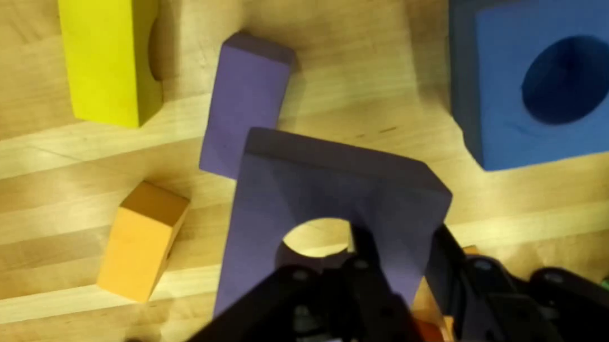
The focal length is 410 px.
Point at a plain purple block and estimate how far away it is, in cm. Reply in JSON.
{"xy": [255, 60], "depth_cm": 21.3}
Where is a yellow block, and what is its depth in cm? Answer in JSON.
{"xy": [106, 25], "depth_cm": 20.5}
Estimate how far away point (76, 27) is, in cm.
20.6
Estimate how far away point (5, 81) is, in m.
0.259
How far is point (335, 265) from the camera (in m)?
0.164
